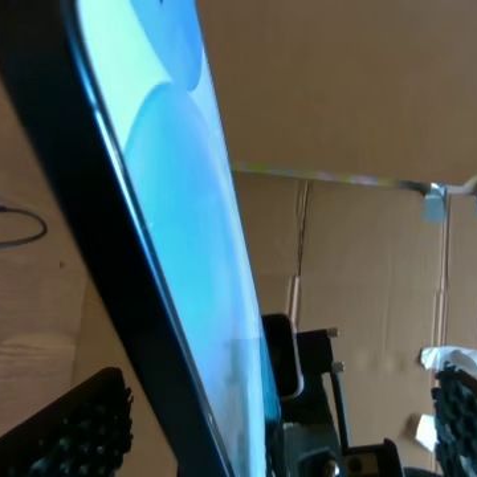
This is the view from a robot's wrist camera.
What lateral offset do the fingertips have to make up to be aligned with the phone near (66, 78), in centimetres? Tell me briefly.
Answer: Roughly 1.6 cm to the left.
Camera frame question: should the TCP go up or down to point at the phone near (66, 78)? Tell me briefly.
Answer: Looks like up.
